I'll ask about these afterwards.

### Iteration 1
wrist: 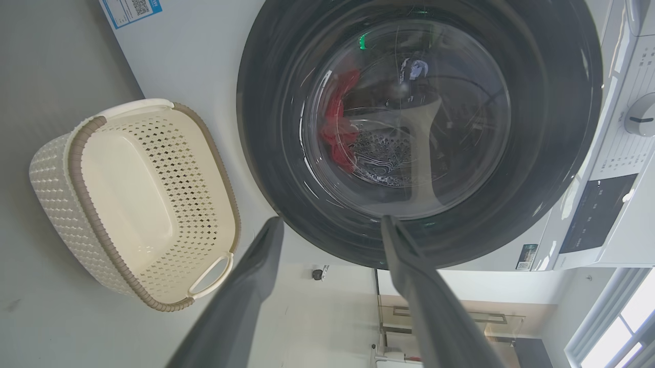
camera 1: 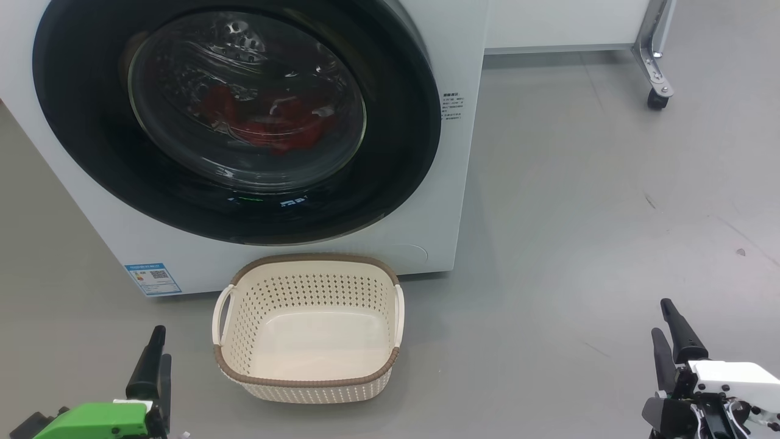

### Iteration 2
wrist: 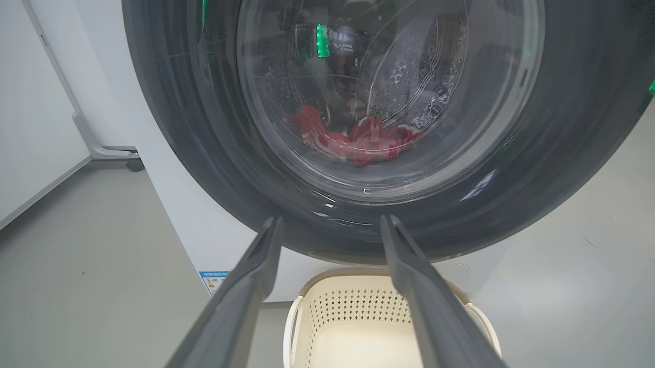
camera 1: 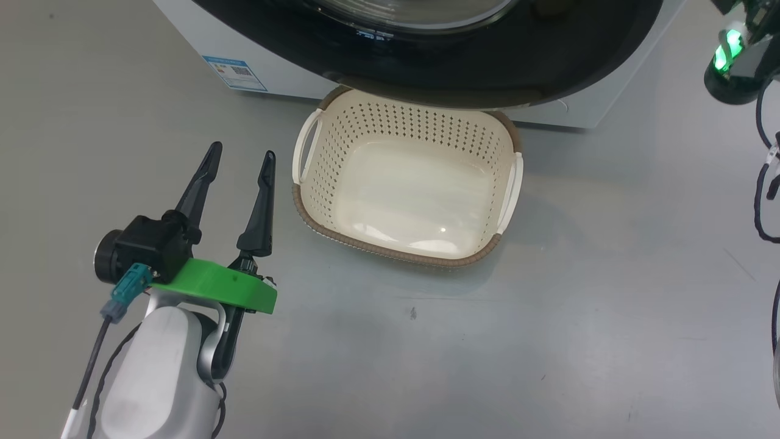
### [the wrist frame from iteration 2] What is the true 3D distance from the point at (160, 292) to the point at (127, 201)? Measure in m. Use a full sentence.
Taking depth into account, the point at (160, 292) and the point at (127, 201) are 0.304 m apart.

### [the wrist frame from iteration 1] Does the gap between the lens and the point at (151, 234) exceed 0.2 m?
yes

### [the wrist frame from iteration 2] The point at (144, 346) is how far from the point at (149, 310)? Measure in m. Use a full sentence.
A straight line from the point at (149, 310) to the point at (144, 346) would be 0.064 m long.

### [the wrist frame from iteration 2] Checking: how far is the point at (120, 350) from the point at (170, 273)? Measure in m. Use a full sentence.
distance from the point at (120, 350) to the point at (170, 273) is roughly 0.155 m

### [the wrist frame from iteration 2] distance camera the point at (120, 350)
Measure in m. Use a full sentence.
The camera is separated from the point at (120, 350) by 0.392 m.

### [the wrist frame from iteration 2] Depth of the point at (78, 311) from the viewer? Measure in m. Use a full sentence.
Relative to the camera, the point at (78, 311) sits at a depth of 0.417 m.

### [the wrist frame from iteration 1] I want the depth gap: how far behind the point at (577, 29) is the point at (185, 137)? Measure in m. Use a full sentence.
Along the viewing axis, the point at (185, 137) lies beyond the point at (577, 29) by 0.174 m.

